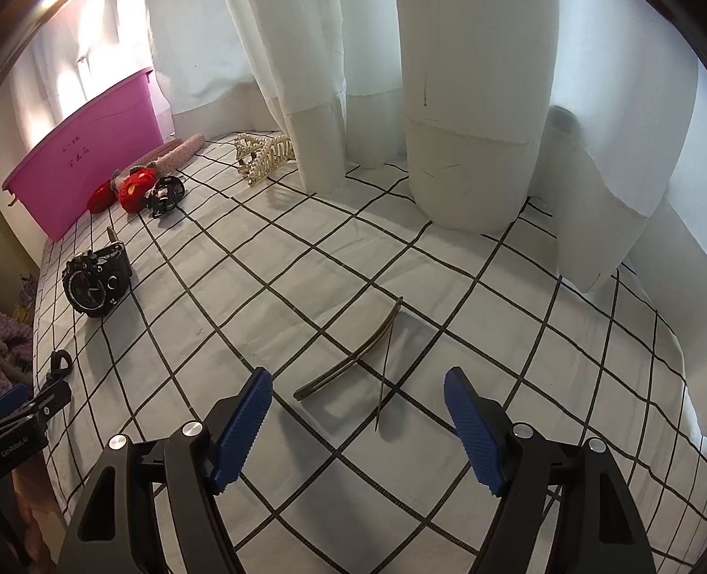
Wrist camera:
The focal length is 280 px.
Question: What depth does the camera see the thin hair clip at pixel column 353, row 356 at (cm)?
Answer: 11.9 cm

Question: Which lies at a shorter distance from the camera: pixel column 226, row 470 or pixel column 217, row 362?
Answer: pixel column 226, row 470

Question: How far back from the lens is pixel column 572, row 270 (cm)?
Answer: 13.4 cm

